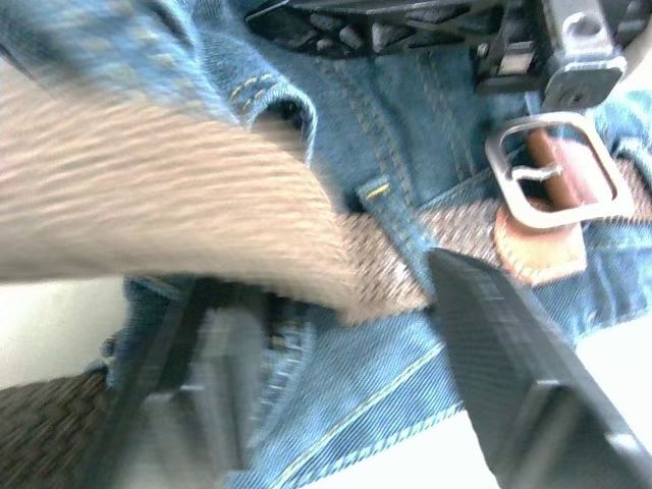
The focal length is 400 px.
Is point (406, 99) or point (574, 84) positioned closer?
point (574, 84)

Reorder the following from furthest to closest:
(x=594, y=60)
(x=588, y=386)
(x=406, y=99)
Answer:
(x=406, y=99), (x=594, y=60), (x=588, y=386)

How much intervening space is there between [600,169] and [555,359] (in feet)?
0.405

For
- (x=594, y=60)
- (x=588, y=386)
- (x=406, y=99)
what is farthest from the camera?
(x=406, y=99)

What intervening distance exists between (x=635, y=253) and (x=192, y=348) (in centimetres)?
16.0

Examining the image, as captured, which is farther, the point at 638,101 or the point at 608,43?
the point at 638,101

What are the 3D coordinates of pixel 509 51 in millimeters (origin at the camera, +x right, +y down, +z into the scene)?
(57, -58, 122)

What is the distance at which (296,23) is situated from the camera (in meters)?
0.122

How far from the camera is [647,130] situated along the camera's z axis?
0.159 meters

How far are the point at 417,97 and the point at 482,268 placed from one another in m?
0.085

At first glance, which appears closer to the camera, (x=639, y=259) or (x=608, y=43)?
(x=608, y=43)

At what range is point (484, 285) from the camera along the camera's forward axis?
7.6cm

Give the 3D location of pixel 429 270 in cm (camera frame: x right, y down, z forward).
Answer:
(2.6, 0.7, 9.8)

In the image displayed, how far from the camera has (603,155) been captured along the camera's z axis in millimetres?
153

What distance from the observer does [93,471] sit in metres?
0.061

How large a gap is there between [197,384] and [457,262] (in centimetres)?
5.9

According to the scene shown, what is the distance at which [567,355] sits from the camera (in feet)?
0.207

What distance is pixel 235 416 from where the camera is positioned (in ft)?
0.226

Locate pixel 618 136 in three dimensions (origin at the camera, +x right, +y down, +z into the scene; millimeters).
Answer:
(116, -41, 156)

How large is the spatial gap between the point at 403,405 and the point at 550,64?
0.350ft

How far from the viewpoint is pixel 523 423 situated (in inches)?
2.50

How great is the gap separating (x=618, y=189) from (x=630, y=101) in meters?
0.045

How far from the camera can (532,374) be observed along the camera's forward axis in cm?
6.1
